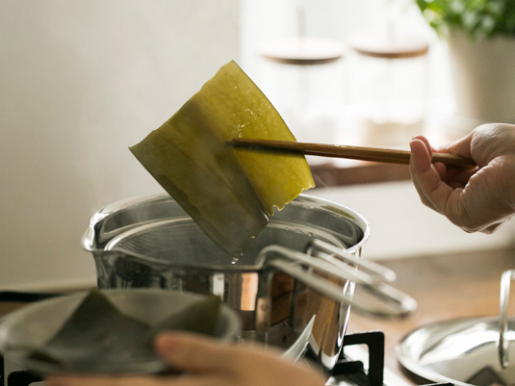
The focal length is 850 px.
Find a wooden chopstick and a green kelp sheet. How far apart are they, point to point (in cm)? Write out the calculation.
Wooden chopstick: pixel (350, 151), depth ≈ 63.0 cm
Green kelp sheet: pixel (224, 166), depth ≈ 64.3 cm
Gap in the image plane ≈ 9.5 cm
Depth gap = 64.3 - 63.0 = 1.3 cm
Total distance = √(gap in the image plane² + depth gap²) = √(9.5² + 1.3²) = 9.6 cm
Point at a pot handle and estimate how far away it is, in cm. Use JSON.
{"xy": [336, 292], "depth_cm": 47.1}
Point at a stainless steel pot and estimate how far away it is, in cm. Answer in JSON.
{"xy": [258, 281], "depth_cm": 52.3}
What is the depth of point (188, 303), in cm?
50.9
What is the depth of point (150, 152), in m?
0.619
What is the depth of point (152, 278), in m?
0.534
